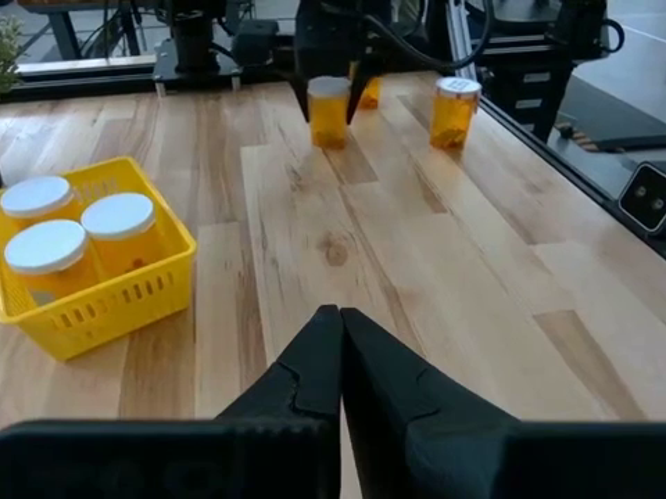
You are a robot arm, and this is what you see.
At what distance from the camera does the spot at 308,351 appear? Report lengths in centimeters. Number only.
8
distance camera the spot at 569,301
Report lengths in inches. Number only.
13
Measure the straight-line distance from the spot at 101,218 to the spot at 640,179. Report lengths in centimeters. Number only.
41
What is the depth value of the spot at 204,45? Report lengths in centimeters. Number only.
62
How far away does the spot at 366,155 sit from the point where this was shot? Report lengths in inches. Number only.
19
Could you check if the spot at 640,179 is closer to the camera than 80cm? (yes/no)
yes
